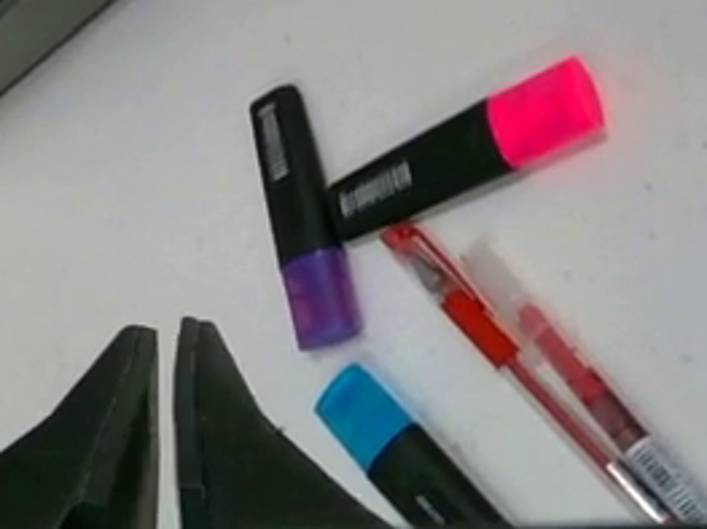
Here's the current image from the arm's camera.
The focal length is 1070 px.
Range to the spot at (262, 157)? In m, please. 0.422 metres.
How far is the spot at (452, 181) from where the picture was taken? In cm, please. 36.9 centimetres.
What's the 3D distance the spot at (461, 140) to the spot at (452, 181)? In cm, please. 1.4 centimetres.
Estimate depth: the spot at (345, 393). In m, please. 0.386 metres.
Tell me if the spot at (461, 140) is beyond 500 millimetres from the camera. No.
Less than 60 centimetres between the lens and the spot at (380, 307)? Yes.
